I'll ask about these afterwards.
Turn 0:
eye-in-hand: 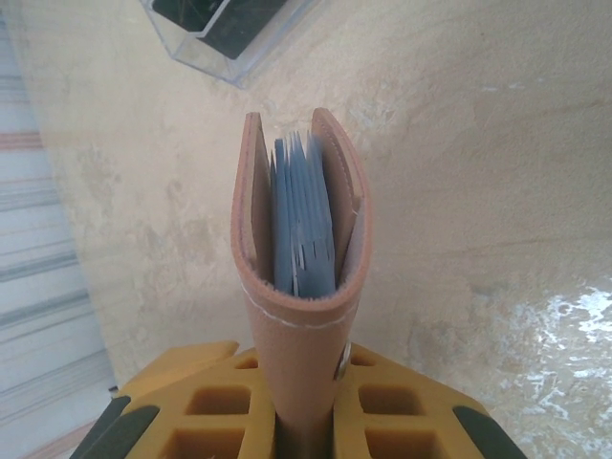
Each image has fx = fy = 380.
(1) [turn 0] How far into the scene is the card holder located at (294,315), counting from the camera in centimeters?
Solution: 4.7 cm
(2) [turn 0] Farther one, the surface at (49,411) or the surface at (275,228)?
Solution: The surface at (49,411)
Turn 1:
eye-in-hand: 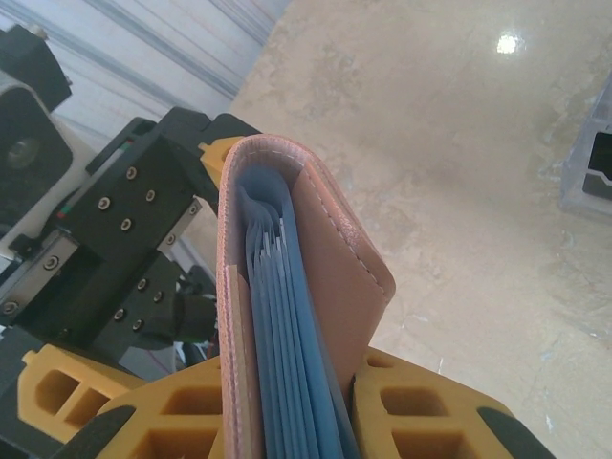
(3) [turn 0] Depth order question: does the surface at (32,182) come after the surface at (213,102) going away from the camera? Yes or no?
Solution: Yes
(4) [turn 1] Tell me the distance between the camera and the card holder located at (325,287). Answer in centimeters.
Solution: 6.6 cm
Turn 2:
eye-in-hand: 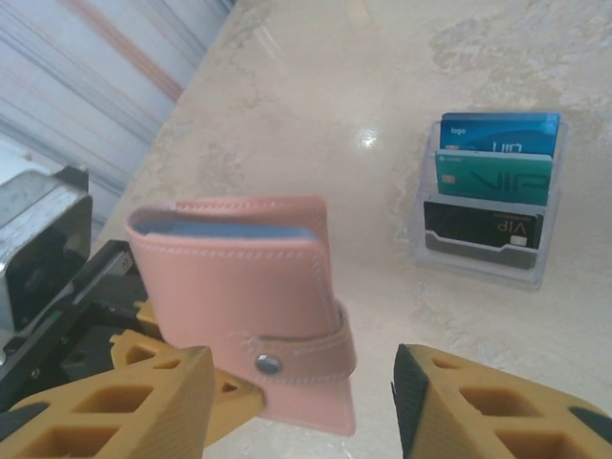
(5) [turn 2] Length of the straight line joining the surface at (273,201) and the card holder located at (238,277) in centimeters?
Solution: 3.3 cm
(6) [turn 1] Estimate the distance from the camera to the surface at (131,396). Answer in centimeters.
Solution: 6.7 cm
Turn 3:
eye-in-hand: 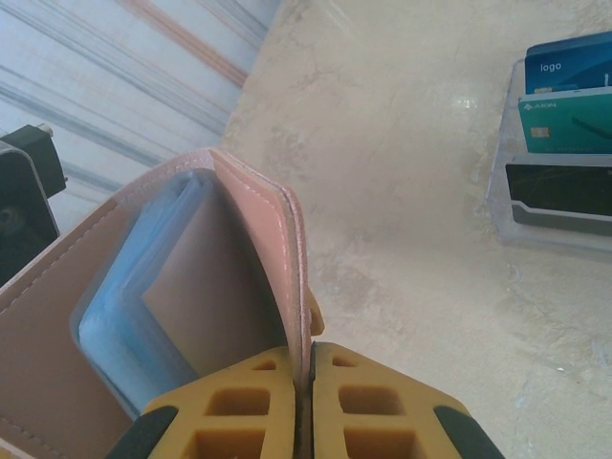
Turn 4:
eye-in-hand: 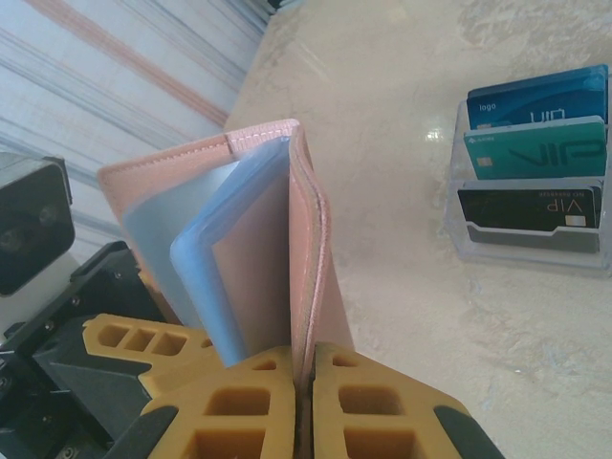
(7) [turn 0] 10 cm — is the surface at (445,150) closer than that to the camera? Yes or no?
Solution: No
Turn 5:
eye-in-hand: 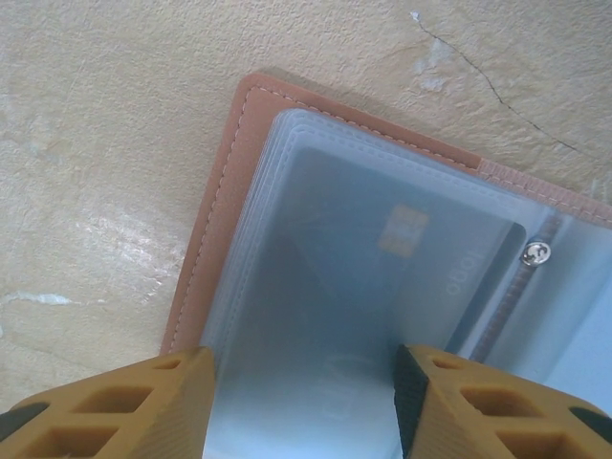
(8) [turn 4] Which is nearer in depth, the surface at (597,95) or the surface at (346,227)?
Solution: The surface at (597,95)
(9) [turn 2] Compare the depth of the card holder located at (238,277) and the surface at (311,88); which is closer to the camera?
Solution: The card holder located at (238,277)
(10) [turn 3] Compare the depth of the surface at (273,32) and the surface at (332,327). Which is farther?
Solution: The surface at (273,32)
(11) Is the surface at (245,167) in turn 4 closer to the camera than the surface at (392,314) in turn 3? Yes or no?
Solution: Yes
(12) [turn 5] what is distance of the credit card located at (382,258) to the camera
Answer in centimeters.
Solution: 9.6 cm
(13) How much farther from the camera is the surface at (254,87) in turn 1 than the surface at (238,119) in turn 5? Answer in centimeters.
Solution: 54.3 cm
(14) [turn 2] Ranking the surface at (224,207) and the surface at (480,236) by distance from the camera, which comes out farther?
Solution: The surface at (480,236)
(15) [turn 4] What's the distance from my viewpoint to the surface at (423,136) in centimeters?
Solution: 40.2 cm
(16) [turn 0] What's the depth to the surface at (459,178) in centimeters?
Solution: 16.5 cm
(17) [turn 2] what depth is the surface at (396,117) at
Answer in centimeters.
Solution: 44.2 cm
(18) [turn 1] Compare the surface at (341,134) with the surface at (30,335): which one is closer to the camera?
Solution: The surface at (30,335)
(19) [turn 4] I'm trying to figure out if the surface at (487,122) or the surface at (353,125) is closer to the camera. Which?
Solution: The surface at (487,122)
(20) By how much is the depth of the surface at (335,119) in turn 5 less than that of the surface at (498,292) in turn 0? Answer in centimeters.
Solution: 7.6 cm
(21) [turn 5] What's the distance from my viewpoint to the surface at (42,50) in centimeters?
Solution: 8.9 cm
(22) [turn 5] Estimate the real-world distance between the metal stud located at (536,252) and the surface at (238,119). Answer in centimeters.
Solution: 8.1 cm
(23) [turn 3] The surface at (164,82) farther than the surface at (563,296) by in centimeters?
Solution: 41.8 cm
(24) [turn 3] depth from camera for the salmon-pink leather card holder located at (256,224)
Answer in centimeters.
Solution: 9.5 cm
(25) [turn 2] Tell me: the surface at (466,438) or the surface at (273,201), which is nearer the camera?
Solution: The surface at (466,438)
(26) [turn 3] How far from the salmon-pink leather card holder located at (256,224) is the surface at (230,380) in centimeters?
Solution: 3.8 cm
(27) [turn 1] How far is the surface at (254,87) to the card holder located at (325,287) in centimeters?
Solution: 62.5 cm
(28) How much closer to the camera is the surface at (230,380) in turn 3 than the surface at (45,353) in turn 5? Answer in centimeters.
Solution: 3.8 cm
